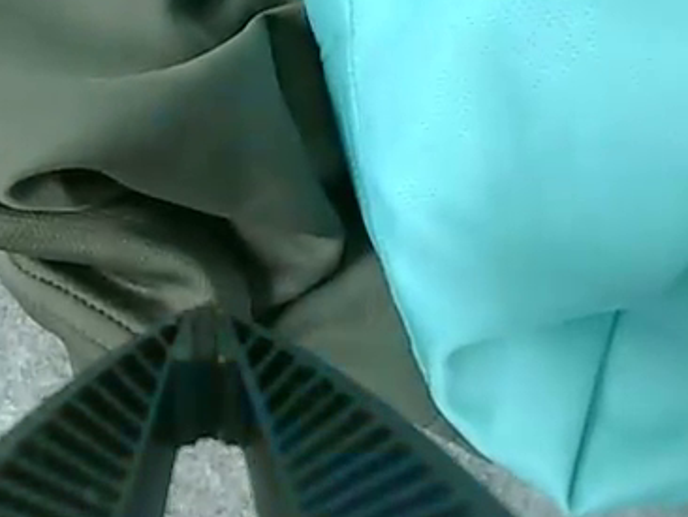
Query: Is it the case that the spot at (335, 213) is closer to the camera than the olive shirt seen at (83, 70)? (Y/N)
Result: N
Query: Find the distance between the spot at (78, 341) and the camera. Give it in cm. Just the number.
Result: 20.0
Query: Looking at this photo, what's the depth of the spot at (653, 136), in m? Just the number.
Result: 0.178
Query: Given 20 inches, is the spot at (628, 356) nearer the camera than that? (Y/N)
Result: Y
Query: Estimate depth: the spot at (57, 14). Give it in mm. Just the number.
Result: 183
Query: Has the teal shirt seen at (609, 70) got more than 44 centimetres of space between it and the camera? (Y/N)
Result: N
